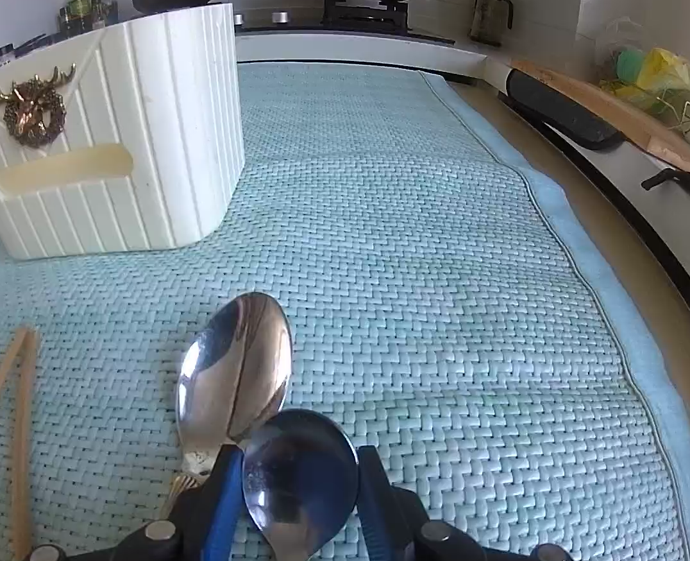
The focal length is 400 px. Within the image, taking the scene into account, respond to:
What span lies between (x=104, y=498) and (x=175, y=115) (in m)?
0.160

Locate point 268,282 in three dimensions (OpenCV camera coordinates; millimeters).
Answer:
(-36, 0, 185)

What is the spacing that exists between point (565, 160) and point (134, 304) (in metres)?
0.429

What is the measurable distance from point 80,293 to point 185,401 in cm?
10.4

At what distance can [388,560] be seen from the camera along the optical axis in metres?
0.061

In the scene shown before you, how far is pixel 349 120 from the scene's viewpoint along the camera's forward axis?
376mm

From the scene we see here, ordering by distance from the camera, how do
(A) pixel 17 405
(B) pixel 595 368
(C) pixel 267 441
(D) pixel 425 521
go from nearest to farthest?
(D) pixel 425 521
(C) pixel 267 441
(A) pixel 17 405
(B) pixel 595 368

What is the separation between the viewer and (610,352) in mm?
172

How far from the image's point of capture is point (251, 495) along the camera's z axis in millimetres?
92

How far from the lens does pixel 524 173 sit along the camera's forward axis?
305mm

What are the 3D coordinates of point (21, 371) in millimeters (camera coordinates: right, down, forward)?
(-146, 35, 131)

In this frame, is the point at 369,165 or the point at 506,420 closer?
the point at 506,420

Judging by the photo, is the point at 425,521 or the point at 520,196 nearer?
the point at 425,521

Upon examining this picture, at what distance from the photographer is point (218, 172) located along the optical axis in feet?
0.672

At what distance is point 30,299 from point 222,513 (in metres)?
0.179

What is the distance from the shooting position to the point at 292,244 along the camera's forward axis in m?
0.207

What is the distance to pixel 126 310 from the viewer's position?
0.541 feet

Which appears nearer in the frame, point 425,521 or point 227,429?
point 425,521

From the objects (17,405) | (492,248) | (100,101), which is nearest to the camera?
(17,405)

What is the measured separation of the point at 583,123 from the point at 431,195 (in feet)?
0.789

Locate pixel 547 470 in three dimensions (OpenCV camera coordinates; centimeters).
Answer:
(7.9, 6.7, 12.2)

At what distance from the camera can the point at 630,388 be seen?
155mm

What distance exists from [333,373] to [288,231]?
95 mm
